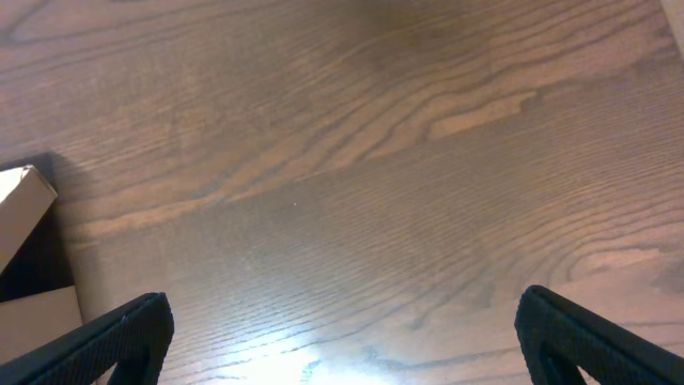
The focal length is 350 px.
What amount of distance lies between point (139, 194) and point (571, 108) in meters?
0.46

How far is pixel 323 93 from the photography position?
0.37m

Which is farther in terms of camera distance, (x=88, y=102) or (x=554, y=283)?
(x=88, y=102)

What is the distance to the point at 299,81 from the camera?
0.37 metres

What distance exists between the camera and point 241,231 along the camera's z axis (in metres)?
0.36

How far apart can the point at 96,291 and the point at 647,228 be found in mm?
571

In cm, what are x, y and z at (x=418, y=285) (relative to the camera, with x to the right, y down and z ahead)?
(8.1, 9.5, 35.1)

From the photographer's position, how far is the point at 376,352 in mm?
349

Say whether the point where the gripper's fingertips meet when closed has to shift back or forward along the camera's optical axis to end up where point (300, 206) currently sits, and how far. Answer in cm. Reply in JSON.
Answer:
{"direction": "forward", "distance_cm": 26.5}

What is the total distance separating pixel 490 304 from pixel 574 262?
0.10m

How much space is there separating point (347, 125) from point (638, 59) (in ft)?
1.02

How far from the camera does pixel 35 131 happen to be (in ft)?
1.22

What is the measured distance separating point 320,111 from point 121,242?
251 mm

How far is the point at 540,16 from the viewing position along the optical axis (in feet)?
1.19

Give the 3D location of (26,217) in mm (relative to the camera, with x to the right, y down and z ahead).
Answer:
(-299, 26, 328)

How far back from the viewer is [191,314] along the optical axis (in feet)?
1.17

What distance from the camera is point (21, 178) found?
326mm

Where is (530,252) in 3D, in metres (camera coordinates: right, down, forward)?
(0.195, 0.063, 0.350)

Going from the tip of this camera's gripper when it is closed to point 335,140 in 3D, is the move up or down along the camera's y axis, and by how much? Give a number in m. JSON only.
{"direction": "up", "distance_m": 0.087}

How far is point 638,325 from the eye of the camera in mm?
343

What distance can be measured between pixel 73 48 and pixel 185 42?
0.411 feet

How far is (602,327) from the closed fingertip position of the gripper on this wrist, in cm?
5.9

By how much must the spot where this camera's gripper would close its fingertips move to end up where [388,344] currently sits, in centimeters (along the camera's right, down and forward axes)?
(5.0, 12.1, 25.4)
